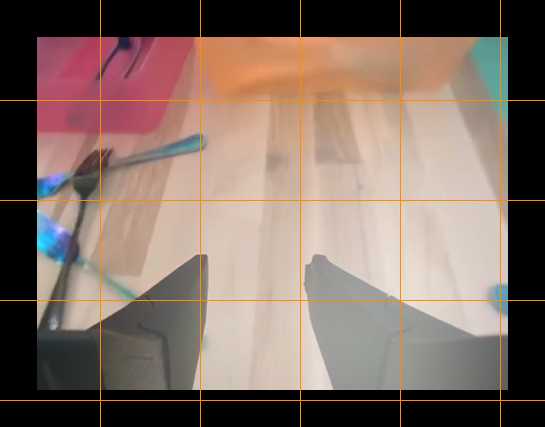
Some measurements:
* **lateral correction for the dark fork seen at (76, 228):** left
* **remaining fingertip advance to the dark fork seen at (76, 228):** 5.9 inches
